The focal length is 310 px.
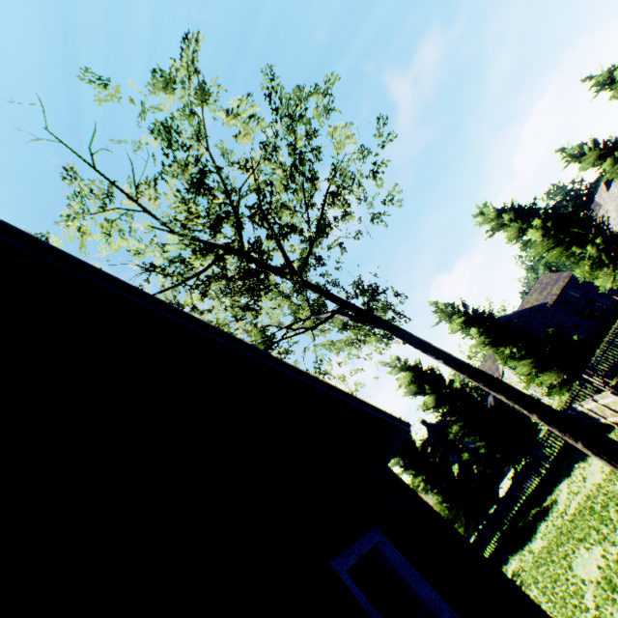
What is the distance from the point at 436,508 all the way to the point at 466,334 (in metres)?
13.2

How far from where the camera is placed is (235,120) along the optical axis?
48.5 feet

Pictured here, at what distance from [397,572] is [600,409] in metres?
14.3

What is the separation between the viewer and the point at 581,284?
164 feet

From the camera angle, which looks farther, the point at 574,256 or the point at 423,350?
the point at 574,256

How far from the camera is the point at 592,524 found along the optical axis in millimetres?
9047

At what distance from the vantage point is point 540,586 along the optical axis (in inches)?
374

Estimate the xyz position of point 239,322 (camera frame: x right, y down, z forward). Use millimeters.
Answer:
(-4252, 803, 19031)

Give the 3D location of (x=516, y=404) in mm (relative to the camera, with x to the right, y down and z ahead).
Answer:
(7300, 3352, 10891)

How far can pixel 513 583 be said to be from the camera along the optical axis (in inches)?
150

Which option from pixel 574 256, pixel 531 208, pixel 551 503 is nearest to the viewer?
pixel 551 503

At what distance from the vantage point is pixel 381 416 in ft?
18.1

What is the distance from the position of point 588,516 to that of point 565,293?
177 ft

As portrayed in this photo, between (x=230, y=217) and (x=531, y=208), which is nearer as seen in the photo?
(x=230, y=217)

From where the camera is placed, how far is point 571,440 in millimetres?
9891

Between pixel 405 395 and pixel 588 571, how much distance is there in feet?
55.8

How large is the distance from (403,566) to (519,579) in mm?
14391

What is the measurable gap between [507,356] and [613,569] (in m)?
18.5

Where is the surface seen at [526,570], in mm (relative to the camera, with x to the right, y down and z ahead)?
(8363, 10031, 11867)

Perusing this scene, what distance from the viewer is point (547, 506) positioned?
14281mm

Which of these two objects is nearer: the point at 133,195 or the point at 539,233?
the point at 133,195

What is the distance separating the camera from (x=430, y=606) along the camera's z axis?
258 cm

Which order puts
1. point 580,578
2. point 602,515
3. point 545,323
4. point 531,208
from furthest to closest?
1. point 545,323
2. point 531,208
3. point 602,515
4. point 580,578
